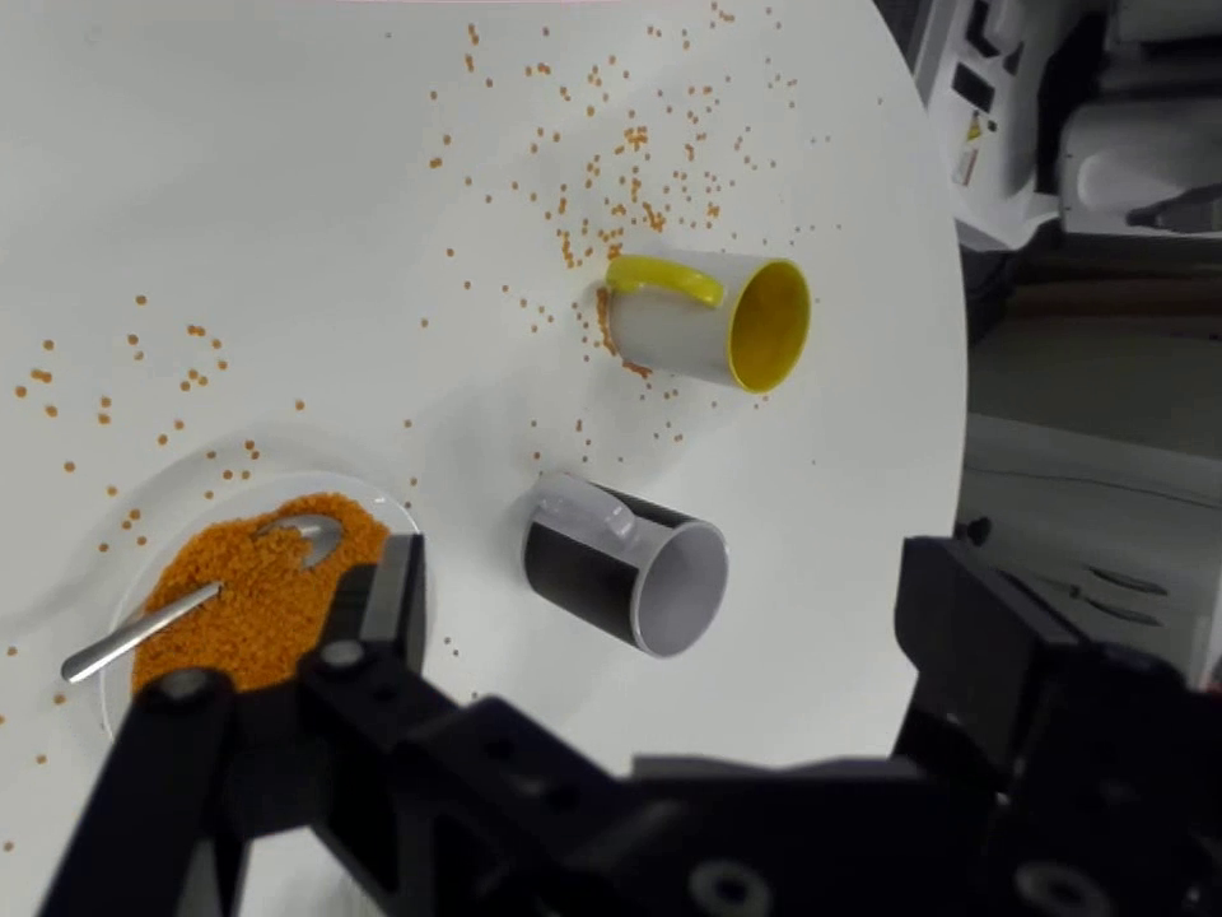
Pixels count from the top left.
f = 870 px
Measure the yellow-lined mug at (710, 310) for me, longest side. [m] It's 0.124 m long.
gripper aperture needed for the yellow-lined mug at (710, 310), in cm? Best guess: 7.4 cm.
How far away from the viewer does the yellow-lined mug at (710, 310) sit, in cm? 50.2 cm, roughly.
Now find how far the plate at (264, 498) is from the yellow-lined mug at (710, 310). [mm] Looks like 271 mm.
